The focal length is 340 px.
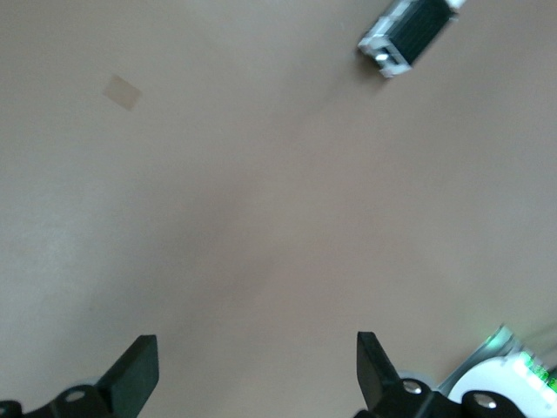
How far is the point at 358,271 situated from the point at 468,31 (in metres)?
0.317

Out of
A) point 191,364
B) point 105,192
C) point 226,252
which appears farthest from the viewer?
point 191,364

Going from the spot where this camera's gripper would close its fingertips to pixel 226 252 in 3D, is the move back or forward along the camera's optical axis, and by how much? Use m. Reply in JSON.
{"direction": "forward", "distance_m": 0.245}

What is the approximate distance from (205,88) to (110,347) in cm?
33.2

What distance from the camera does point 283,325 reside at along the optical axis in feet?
1.517

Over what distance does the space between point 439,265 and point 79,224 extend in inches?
18.48

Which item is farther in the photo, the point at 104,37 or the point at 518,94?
the point at 518,94

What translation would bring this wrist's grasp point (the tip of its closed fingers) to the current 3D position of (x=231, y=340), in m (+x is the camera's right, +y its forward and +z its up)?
(-0.057, 0.288, -0.110)

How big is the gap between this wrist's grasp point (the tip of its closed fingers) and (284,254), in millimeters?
263

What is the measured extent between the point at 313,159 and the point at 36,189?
0.296 meters

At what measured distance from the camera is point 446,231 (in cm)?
46.9

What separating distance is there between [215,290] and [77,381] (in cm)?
21.1

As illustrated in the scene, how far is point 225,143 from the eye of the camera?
1.207ft

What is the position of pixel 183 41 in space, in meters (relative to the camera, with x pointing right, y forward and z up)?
(-0.096, 0.328, 0.168)

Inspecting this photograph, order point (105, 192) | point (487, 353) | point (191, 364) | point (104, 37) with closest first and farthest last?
point (104, 37) < point (105, 192) < point (191, 364) < point (487, 353)

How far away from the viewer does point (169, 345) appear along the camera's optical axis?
43.4 cm

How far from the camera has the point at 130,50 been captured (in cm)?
32.1

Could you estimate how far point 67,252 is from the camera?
36.9cm

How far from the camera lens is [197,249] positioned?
400 millimetres

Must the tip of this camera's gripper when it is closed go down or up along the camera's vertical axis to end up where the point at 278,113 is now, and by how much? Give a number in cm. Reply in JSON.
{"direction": "up", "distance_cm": 17.1}

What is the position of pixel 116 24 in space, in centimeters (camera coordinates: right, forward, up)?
(-15.4, 31.2, 17.5)

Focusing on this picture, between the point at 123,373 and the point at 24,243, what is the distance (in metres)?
0.325

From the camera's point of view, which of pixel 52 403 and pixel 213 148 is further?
pixel 213 148

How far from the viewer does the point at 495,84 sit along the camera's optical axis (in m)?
0.413

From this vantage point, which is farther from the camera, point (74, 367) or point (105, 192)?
point (74, 367)

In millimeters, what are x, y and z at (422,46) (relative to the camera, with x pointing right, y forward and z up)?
(138, 327, 162)

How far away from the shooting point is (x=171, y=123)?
13.77 inches
